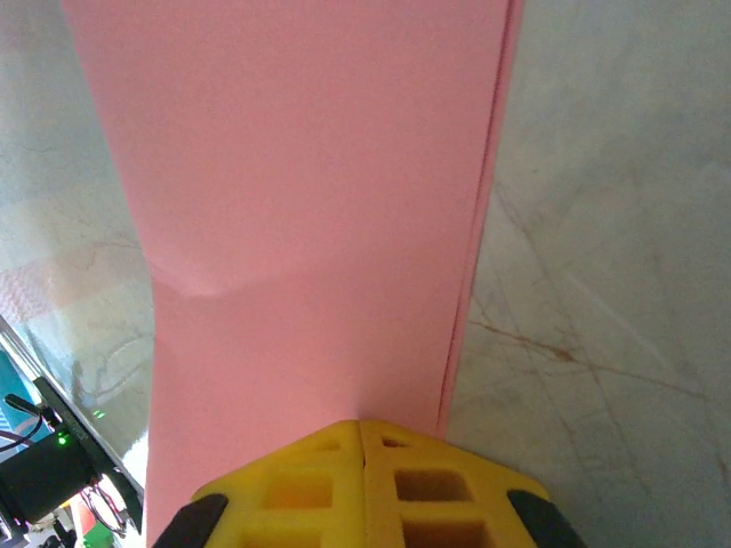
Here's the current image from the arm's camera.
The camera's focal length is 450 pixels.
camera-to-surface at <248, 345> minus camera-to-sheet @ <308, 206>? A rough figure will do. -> ~33 millimeters
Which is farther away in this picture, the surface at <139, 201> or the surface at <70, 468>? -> the surface at <70, 468>
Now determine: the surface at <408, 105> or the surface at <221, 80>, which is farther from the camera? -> the surface at <221, 80>
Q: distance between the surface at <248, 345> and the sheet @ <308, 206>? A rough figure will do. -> ~46 millimeters
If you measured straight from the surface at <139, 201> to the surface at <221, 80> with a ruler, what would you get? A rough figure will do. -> ~51 millimeters
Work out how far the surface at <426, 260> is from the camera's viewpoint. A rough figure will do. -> ~57 millimeters
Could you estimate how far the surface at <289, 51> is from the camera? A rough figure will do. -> ~58 millimeters
